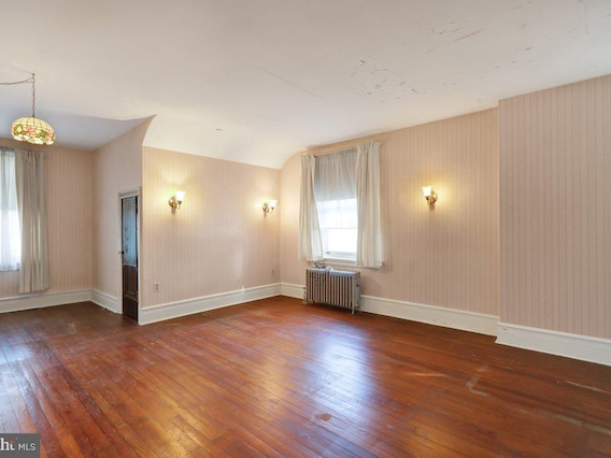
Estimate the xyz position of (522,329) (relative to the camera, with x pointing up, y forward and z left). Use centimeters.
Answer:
(-120, 363, -259)

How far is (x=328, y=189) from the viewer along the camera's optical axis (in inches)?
232

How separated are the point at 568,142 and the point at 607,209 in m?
0.82

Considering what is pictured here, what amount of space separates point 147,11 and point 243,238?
4.33 metres

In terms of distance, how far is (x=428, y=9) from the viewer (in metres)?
2.24

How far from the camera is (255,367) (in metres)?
3.23

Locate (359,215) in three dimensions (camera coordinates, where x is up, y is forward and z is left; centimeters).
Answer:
(23, 530, -94)

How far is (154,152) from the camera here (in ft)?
16.1

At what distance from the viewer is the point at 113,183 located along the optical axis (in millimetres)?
5629

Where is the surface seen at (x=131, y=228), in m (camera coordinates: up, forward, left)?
(0.01, 5.07, 2.84)

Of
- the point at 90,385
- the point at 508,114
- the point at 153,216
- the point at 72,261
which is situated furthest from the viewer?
the point at 72,261

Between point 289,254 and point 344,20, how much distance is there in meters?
4.87

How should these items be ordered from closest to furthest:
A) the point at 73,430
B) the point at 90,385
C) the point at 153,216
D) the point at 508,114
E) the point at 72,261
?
the point at 73,430
the point at 90,385
the point at 508,114
the point at 153,216
the point at 72,261

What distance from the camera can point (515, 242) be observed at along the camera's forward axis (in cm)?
371

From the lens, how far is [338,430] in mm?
2190

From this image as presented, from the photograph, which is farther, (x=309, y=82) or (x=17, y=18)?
(x=309, y=82)

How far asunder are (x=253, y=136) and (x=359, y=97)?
88.1 inches

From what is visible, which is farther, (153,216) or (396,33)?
(153,216)

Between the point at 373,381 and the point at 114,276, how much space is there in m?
4.86

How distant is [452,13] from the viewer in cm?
228

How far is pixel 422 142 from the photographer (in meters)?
4.72

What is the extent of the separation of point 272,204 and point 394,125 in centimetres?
302
